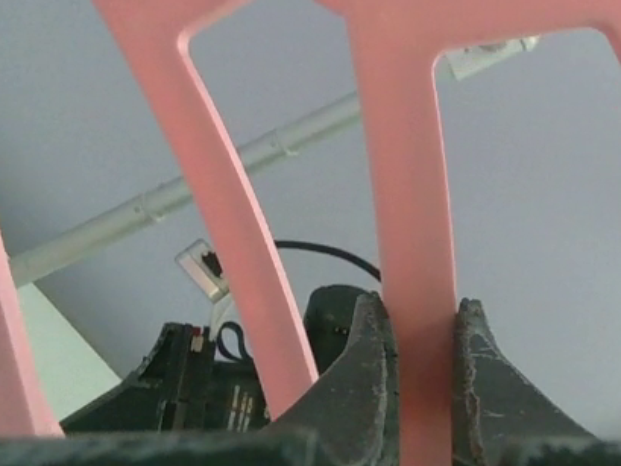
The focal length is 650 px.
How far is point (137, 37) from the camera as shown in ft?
0.58

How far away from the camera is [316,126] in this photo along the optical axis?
462 millimetres

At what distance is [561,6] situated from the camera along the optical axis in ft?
0.36

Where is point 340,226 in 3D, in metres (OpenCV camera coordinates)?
(0.037, -0.007, 0.747)

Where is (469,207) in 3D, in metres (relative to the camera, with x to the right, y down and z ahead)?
(0.180, -0.029, 0.718)

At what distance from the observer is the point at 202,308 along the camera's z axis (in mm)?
815

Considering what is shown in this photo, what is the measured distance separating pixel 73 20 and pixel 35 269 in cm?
27.3

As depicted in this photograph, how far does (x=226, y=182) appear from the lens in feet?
0.58

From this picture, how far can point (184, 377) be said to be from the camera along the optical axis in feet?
1.41

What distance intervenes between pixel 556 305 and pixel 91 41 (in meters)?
0.58

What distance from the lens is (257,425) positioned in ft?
1.47

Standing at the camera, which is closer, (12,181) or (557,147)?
(557,147)

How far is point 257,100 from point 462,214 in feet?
0.83

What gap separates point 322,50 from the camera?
664 mm

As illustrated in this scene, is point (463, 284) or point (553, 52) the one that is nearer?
point (553, 52)

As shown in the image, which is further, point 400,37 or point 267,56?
point 267,56

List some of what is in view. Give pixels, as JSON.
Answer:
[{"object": "pink hanger", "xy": [403, 137]}]
